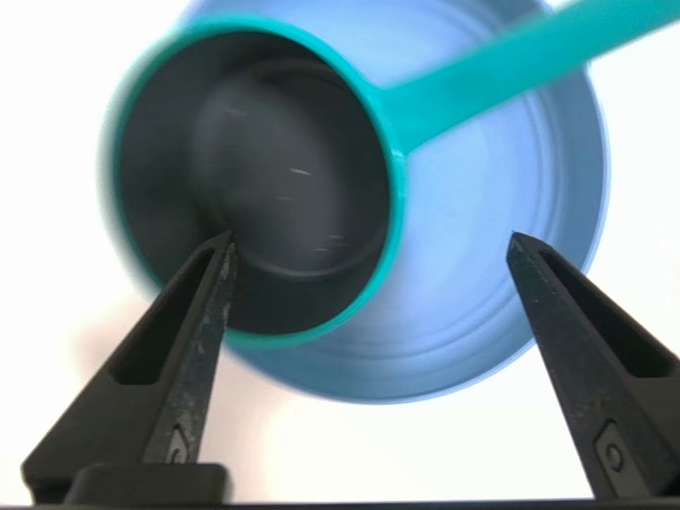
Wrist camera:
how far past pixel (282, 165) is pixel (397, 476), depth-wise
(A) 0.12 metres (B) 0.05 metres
(B) 0.05 metres
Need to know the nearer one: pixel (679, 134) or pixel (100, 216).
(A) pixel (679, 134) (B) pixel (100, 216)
(A) pixel (679, 134)
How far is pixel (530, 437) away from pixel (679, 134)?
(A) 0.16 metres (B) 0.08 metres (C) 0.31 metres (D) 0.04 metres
(A) 0.16 metres
